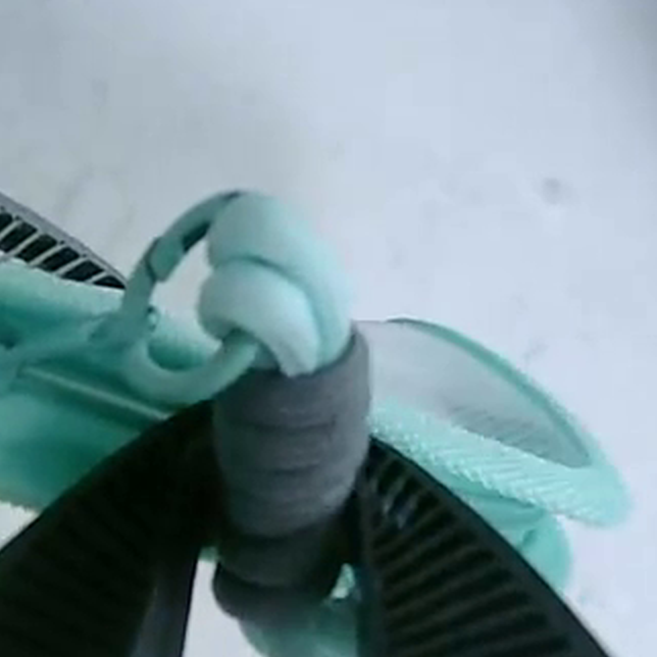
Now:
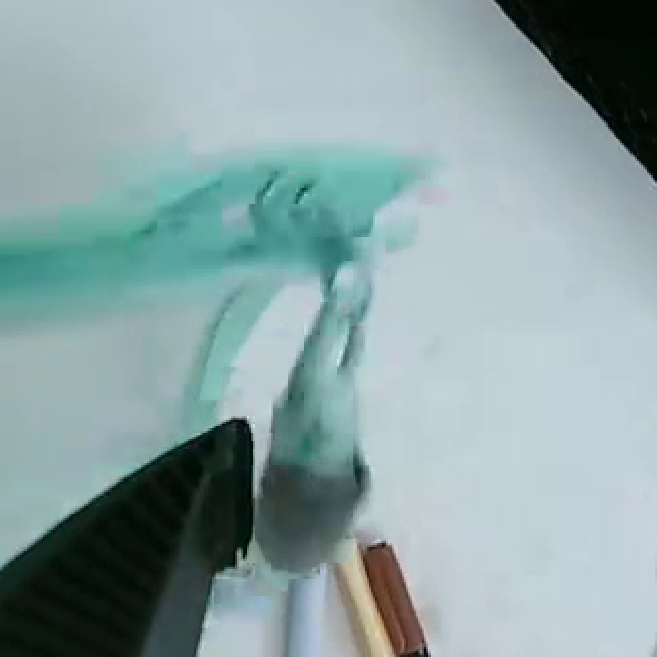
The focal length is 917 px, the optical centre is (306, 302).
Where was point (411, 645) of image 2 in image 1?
hidden
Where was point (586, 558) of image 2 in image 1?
out of view
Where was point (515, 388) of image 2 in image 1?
out of view
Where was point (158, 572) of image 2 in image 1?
on the gripper
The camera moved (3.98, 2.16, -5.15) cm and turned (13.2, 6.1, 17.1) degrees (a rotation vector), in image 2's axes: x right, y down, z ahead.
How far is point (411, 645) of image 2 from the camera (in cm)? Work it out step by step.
Same point in image 1: hidden, so can't triangulate
Depth ≈ 35.5 cm
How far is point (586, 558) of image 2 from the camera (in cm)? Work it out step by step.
Same point in image 1: out of view, so can't triangulate
Depth ≈ 40.0 cm
